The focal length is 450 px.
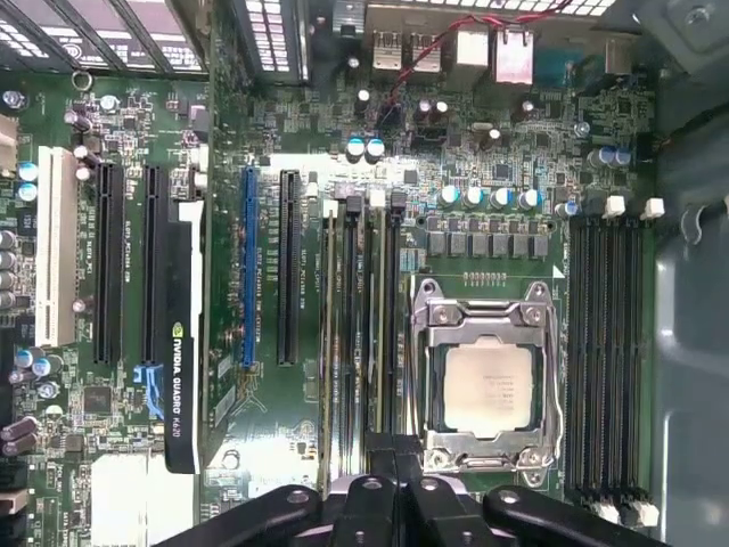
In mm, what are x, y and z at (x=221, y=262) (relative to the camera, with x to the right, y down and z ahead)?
(-49, -6, 157)

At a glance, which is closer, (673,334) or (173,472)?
(173,472)

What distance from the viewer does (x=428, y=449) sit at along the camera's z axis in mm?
214

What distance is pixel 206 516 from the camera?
211mm

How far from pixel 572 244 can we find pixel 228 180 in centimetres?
16.7

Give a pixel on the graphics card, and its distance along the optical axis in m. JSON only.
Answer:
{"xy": [180, 389], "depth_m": 0.143}

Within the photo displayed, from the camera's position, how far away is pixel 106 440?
207mm

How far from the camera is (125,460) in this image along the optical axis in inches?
7.90

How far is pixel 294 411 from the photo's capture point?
0.21 metres

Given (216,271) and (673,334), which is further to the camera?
(673,334)

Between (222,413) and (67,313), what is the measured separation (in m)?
0.09

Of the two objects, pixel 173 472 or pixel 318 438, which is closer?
pixel 173 472

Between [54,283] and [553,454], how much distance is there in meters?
0.24

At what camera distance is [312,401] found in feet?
0.71

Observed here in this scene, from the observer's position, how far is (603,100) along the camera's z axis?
23.0 cm

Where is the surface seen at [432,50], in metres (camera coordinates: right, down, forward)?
(0.032, -0.104, 0.204)

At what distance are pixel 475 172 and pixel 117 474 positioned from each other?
217 millimetres

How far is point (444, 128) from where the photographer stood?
21.1 cm
